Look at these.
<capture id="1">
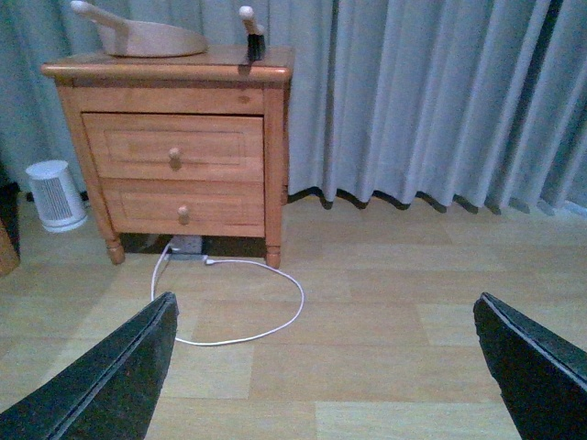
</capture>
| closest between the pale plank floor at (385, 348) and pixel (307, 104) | the pale plank floor at (385, 348) |
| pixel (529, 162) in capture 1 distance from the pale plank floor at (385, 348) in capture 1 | 32.2 inches |
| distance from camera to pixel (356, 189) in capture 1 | 47.2 inches |
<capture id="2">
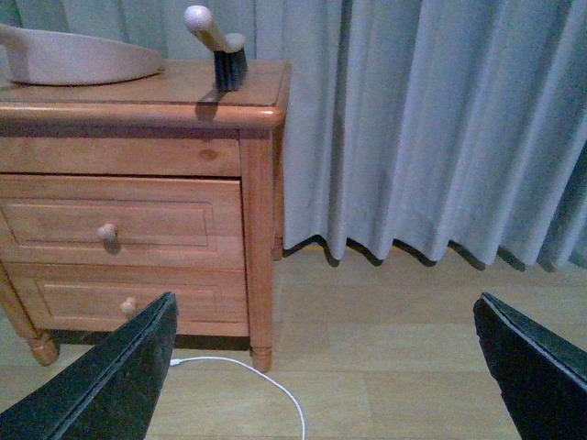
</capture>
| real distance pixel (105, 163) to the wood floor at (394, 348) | 26.3 inches |
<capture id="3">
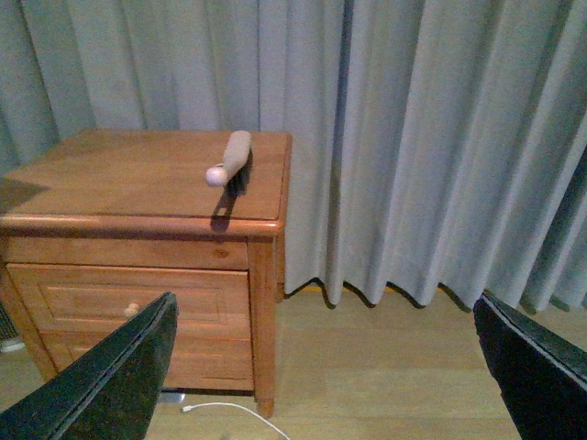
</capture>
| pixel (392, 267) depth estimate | 42.5 inches |
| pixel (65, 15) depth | 27.7 inches |
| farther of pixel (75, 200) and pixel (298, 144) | pixel (298, 144) |
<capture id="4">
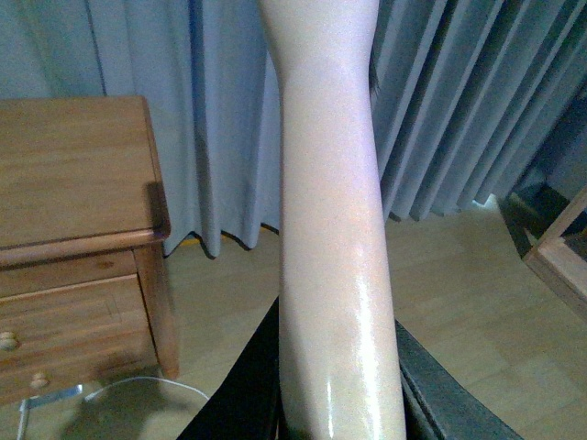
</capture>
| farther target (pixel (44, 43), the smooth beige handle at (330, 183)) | pixel (44, 43) |
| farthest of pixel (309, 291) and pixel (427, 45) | pixel (427, 45) |
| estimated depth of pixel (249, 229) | 41.8 inches |
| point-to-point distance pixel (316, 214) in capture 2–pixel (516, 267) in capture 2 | 24.3 inches |
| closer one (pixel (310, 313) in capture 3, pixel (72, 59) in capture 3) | pixel (72, 59) in capture 3 |
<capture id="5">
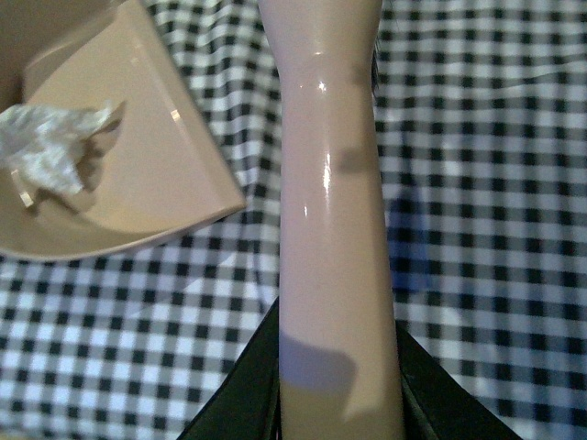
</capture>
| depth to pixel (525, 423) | 8.3 inches |
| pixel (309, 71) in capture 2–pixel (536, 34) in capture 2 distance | 17.7 inches |
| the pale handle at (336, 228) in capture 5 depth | 3.0 inches |
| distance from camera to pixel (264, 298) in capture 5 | 9.2 inches |
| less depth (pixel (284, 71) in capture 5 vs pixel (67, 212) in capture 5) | pixel (284, 71) in capture 5 |
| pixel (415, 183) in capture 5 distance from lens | 9.8 inches |
